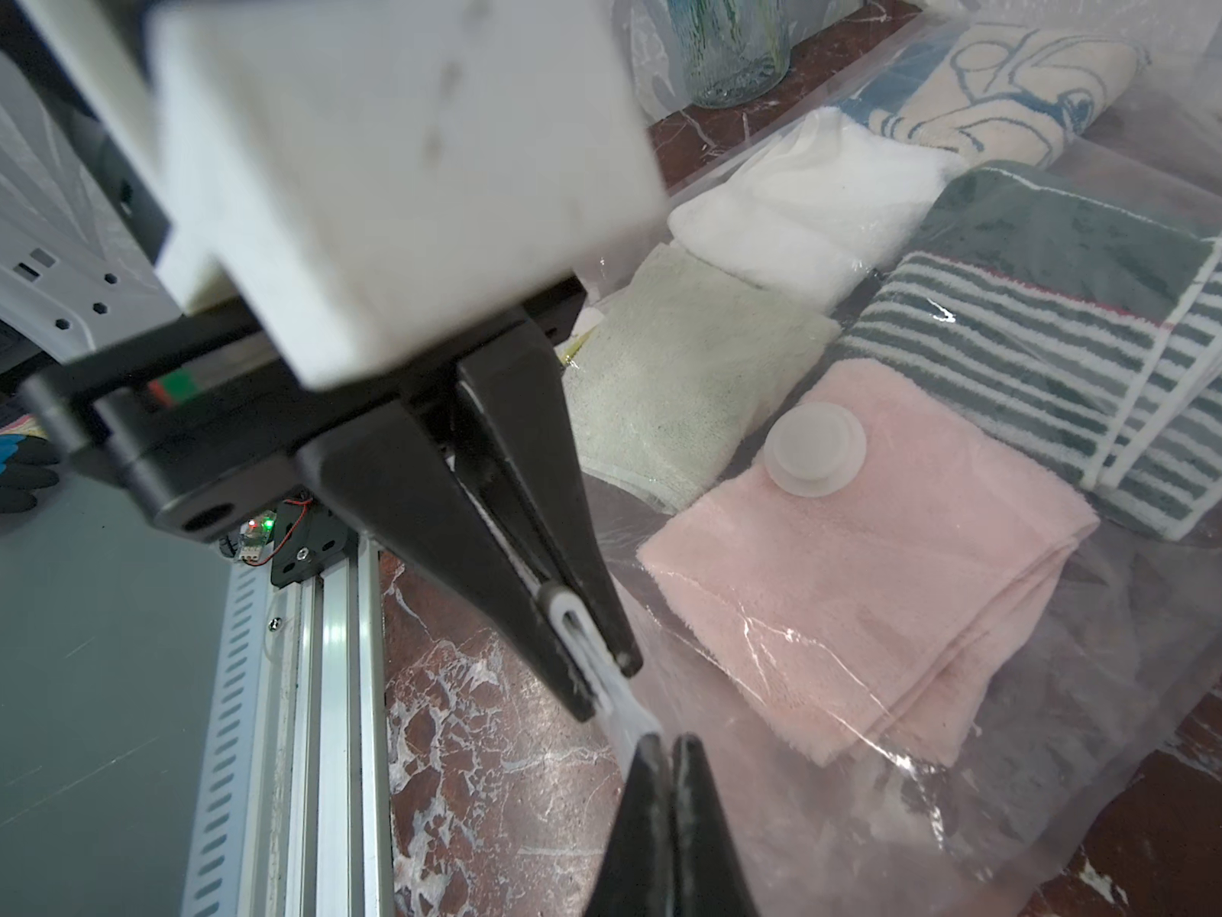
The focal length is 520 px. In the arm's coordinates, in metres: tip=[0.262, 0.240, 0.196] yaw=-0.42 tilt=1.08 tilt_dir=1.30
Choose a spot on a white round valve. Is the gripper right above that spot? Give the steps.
White round valve: at (814, 448)
Going straight down, the gripper lands at: (774, 804)
Gap right in the image ≈ 0.043 m
Gap up in the image ≈ 0.151 m
Image right, in the arm's axes = (cos(yaw), sin(yaw)) = (cos(-0.42), sin(-0.42)) = (0.913, -0.408)
Image up, in the arm's axes = (-sin(yaw), cos(yaw)) = (0.408, 0.913)
Move = gap right × image right + gap up × image up = 0.043 × (0.913, -0.408) + 0.151 × (0.408, 0.913) = (0.101, 0.120) m
New position = tip + move = (0.262, 0.240) + (0.101, 0.120) = (0.363, 0.360) m
Length of the move = √(0.101² + 0.120²) = 0.157 m
Lined up (within 0.02 m)? 0.157 ≥ 0.02, so no
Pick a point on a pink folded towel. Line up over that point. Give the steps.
Pink folded towel: at (861, 604)
Going straight down, the gripper lands at: (774, 804)
Gap right in the image ≈ 0.053 m
Gap up in the image ≈ 0.071 m
Image right, in the arm's axes = (cos(yaw), sin(yaw)) = (cos(-0.42), sin(-0.42)) = (0.913, -0.408)
Image up, in the arm's axes = (-sin(yaw), cos(yaw)) = (0.408, 0.913)
Move = gap right × image right + gap up × image up = 0.053 × (0.913, -0.408) + 0.071 × (0.408, 0.913) = (0.077, 0.043) m
New position = tip + move = (0.262, 0.240) + (0.077, 0.043) = (0.339, 0.283) m
Length of the move = √(0.077² + 0.043²) = 0.088 m
Lined up before moving (within 0.02 m)? 0.088 ≥ 0.02, so no
